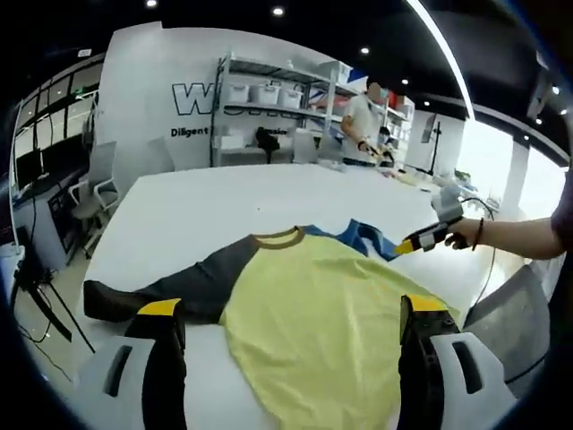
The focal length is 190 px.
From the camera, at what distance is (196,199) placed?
58.0 centimetres

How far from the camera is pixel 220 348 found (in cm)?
18.4

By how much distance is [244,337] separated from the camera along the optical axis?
0.199 meters

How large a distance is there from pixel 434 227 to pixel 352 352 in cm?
31.2

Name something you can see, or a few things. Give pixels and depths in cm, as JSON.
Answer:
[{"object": "shirt", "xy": [313, 313], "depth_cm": 25.1}, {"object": "dark grey sleeve", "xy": [169, 287], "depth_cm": 25.0}, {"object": "white table", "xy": [223, 202], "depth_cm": 58.5}]

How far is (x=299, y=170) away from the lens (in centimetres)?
110.8

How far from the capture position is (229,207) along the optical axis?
554 mm

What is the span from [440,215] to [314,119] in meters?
3.200

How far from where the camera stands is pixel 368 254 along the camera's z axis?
399 millimetres

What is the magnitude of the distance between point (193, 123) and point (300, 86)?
5.949 feet

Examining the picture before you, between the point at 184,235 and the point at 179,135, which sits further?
the point at 179,135

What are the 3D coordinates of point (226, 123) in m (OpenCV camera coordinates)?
(-0.906, -1.282, 2.342)

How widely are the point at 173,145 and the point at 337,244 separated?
8.317 feet

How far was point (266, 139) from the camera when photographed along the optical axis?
88.93 inches

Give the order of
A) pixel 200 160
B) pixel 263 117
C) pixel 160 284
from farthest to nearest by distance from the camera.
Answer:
pixel 263 117 > pixel 200 160 > pixel 160 284

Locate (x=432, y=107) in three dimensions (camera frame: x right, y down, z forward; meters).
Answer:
(4.477, -3.349, 3.987)

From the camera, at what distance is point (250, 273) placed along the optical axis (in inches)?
12.37

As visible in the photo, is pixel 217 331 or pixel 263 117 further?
pixel 263 117
